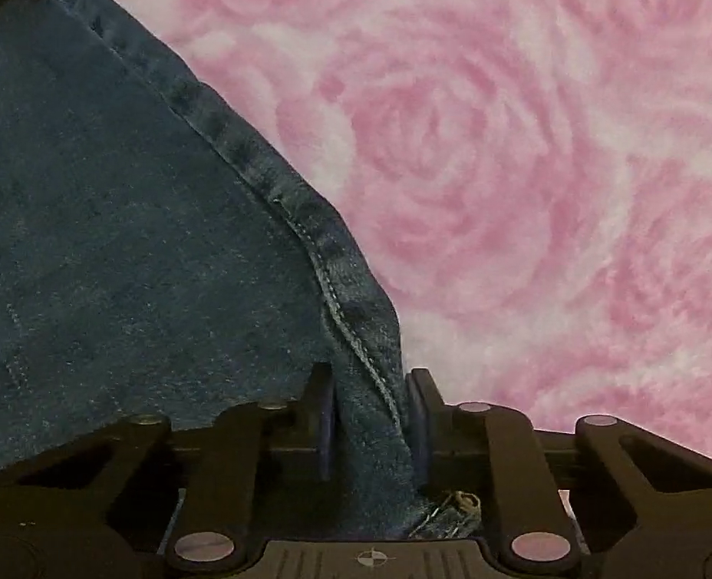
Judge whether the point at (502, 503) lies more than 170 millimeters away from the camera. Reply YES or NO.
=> NO
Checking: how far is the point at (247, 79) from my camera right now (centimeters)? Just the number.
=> 22.1
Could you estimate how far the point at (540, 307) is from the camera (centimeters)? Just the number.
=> 19.1
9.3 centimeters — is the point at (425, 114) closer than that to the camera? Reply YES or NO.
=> NO
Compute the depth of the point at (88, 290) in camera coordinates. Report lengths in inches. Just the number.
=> 7.0
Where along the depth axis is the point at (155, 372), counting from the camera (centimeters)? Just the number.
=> 16.4
